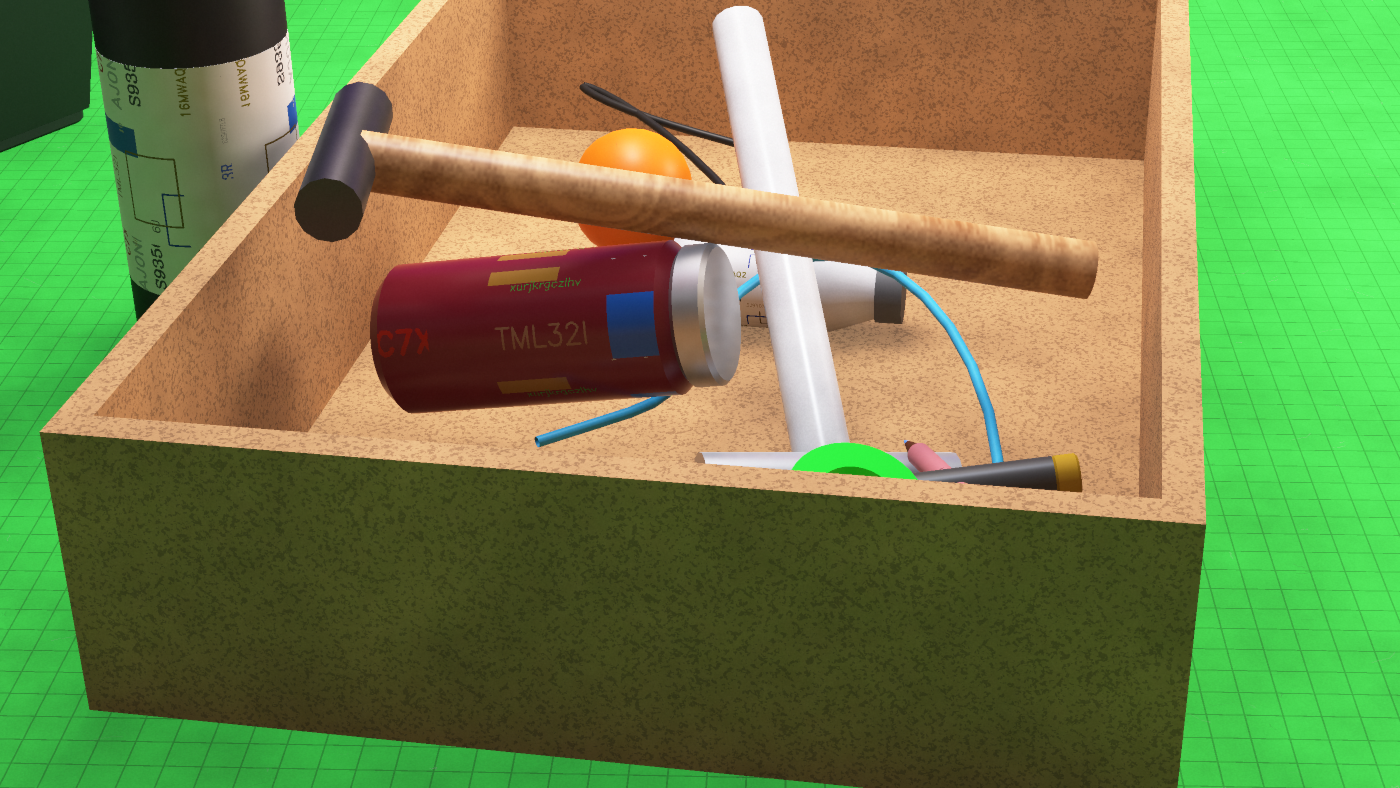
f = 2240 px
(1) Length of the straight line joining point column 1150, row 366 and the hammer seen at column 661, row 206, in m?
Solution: 0.214 m.
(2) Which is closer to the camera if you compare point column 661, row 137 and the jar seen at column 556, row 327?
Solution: The jar seen at column 556, row 327.
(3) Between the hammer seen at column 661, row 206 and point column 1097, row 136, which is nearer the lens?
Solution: The hammer seen at column 661, row 206.
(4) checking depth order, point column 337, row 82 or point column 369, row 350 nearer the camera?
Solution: Point column 369, row 350.
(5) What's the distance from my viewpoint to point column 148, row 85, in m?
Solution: 1.008 m.
